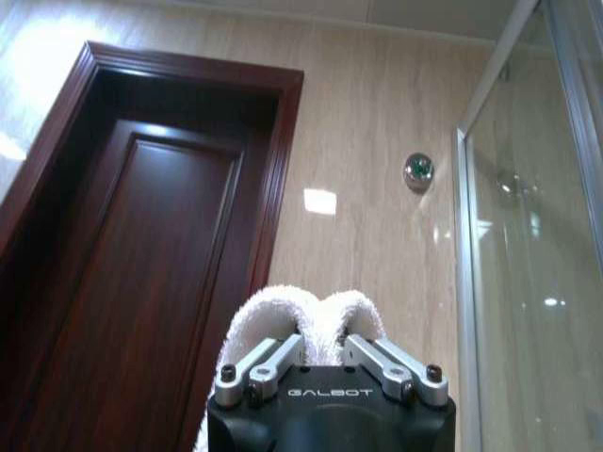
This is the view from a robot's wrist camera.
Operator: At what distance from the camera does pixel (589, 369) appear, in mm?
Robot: approx. 426 mm
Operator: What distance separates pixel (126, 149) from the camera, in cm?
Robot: approx. 106 cm
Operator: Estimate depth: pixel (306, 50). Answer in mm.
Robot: approx. 1075 mm
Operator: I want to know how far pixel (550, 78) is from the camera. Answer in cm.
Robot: approx. 56 cm
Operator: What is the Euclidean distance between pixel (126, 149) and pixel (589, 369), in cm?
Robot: approx. 125 cm
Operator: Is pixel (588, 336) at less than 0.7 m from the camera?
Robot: yep
